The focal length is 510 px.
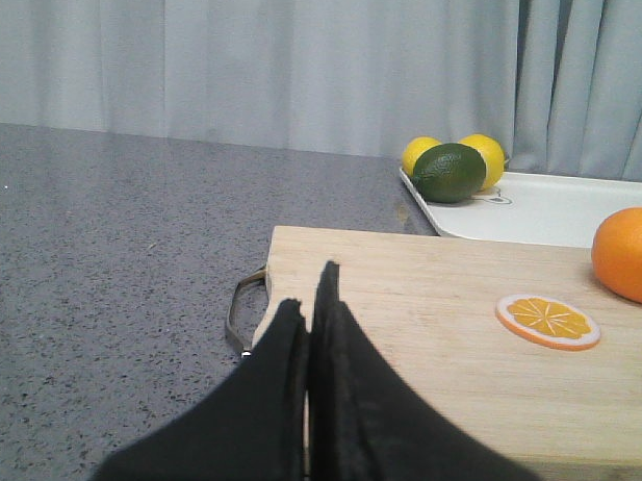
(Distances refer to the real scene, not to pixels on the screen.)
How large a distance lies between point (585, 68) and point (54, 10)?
751 mm

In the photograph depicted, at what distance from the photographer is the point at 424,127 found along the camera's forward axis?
0.771 meters

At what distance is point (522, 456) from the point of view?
0.211 metres

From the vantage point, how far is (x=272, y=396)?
7.7cm

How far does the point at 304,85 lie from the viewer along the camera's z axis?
736 mm

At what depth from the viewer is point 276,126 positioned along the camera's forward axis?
2.486ft

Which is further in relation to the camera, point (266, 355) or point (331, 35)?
point (331, 35)

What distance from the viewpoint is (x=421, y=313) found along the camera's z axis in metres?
0.309

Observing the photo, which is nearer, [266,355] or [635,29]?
[266,355]

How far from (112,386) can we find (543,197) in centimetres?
55.3

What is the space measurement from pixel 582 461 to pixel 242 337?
171mm

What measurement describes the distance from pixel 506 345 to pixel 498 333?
0.011 m

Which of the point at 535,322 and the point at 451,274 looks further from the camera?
the point at 451,274

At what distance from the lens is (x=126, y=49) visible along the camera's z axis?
704 millimetres

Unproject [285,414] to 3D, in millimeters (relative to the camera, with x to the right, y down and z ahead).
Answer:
(-5, 24, 73)

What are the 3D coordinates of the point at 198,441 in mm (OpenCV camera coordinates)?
(-15, 25, 64)

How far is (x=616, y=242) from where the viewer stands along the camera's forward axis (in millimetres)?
346

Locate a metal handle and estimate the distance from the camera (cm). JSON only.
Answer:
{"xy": [246, 307], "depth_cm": 32.7}
